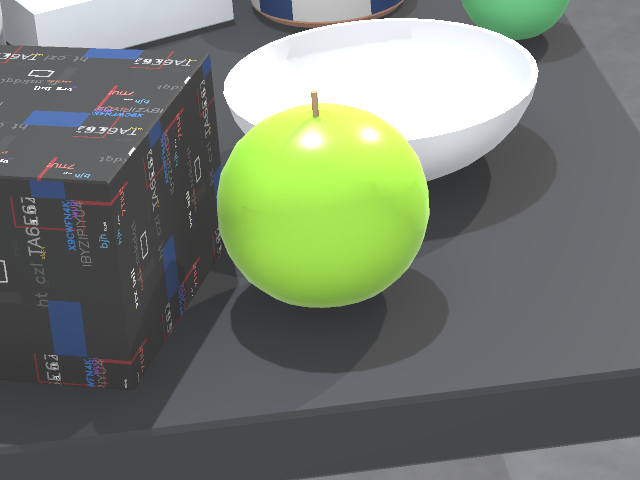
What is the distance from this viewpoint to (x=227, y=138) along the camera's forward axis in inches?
39.58

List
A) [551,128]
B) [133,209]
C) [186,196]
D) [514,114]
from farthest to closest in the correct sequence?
[551,128], [514,114], [186,196], [133,209]

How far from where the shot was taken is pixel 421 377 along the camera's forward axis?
802mm

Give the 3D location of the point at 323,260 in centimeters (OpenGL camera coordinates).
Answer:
(0.1, -0.8, -81.3)

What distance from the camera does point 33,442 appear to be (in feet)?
2.56

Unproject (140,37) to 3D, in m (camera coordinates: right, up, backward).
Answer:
(-0.093, 0.105, -1.115)

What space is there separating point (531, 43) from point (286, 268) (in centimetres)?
30.9

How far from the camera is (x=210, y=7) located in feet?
3.70

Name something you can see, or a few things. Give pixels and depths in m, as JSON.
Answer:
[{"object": "bowl", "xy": [397, 82], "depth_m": 1.014}]

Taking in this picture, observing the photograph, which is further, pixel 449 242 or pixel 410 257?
pixel 449 242

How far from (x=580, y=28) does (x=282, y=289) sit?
274.2 centimetres

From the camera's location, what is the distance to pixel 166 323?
83.8cm

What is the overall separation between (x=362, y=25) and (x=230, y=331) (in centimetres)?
22.8

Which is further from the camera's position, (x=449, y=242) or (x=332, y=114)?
(x=449, y=242)

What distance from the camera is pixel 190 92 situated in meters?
0.85

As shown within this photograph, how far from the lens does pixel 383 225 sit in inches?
32.10

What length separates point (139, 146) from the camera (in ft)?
2.62

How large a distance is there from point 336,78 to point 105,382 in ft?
0.84
